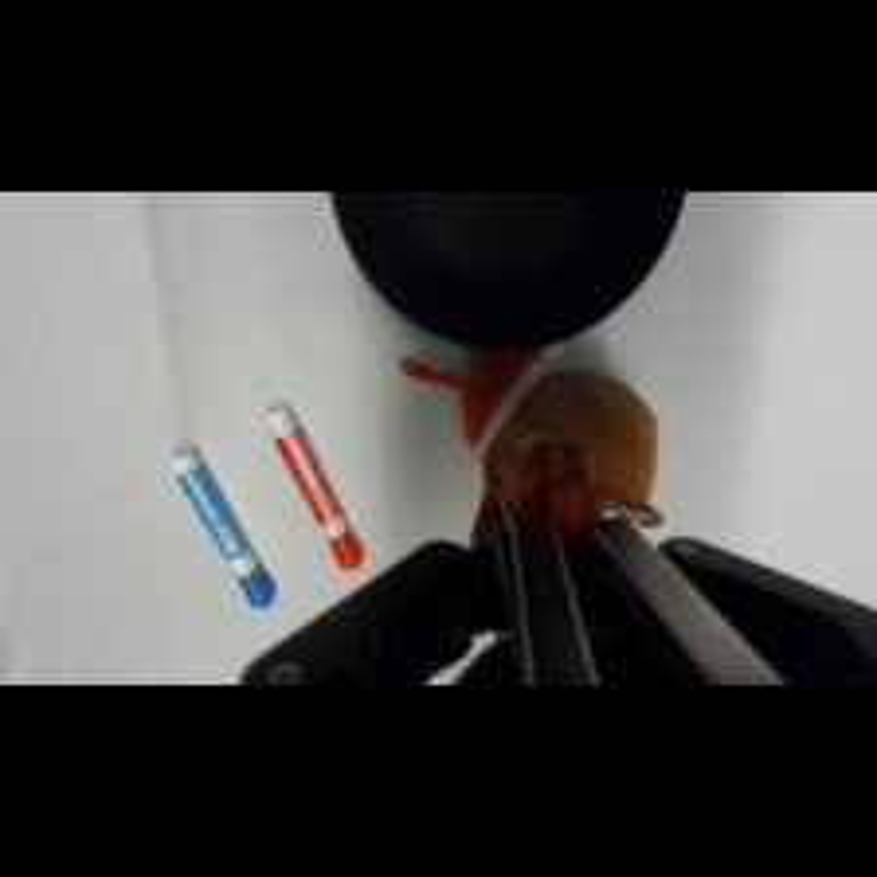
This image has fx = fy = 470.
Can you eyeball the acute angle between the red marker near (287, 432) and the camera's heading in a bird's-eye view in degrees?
25
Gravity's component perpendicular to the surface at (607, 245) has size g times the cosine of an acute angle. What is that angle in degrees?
62
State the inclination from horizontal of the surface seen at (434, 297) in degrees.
64
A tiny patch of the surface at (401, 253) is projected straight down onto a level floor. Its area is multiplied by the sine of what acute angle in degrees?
31
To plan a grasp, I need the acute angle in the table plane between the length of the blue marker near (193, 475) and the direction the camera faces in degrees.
25
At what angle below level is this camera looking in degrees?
77
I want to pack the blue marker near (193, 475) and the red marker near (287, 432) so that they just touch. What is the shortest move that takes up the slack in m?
0.053
